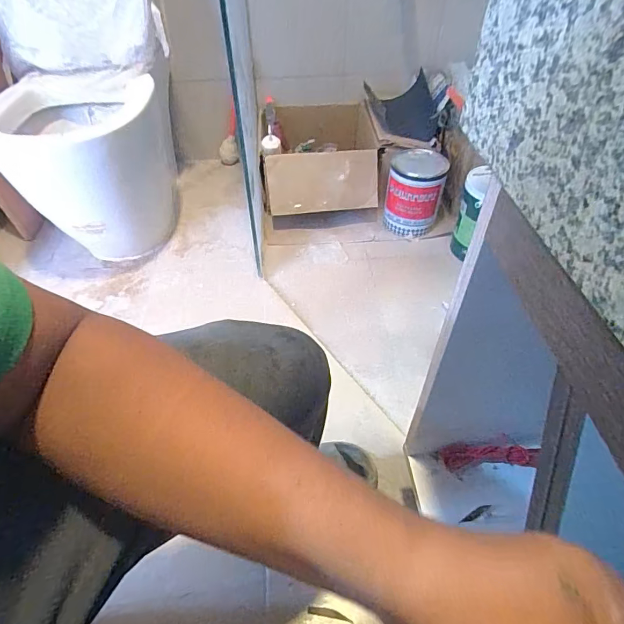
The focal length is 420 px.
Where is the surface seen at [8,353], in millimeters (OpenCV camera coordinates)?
(-151, 20, 208)

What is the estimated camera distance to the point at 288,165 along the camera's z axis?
1278mm

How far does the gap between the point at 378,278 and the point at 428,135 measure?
1.615 feet

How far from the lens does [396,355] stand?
102.2 cm

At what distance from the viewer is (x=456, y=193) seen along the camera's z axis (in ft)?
4.307

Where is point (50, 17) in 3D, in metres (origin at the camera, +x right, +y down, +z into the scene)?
(-0.669, -0.754, 1.069)

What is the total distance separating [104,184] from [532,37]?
0.972 meters

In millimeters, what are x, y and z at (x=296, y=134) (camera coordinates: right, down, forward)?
(-57, -659, 1551)

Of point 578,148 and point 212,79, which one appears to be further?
point 212,79

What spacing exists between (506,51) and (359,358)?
83.5 cm

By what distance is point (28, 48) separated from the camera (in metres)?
1.094

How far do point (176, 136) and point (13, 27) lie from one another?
0.573 meters

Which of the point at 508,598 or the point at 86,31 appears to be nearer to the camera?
the point at 508,598

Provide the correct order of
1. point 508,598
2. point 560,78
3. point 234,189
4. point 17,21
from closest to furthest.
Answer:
point 508,598, point 560,78, point 17,21, point 234,189

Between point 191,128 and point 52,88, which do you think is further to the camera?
point 191,128

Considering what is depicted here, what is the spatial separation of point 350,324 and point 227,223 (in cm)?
54.2

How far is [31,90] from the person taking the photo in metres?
1.102

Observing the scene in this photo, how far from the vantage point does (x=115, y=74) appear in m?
1.117

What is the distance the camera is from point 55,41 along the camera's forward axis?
1.093m

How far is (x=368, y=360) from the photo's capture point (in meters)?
1.017

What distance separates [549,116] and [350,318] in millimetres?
935

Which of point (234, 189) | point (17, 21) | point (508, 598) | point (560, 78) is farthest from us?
point (234, 189)

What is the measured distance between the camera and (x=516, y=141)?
226mm
